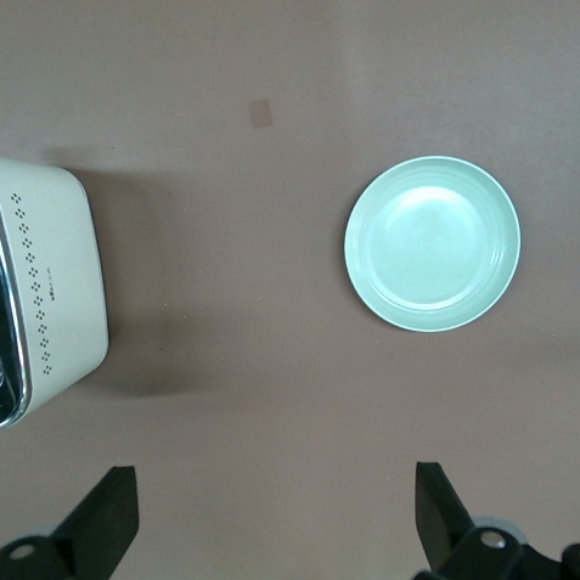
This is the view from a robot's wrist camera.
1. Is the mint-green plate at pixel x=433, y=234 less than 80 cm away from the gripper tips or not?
Yes
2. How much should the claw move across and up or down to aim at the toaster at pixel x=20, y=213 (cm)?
Left 24.6 cm and up 11.4 cm
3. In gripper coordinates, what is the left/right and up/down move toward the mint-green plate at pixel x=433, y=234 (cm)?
Right 15.4 cm and up 10.1 cm
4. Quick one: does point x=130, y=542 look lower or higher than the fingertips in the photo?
Lower
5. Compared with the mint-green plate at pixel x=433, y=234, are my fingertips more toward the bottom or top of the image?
Bottom
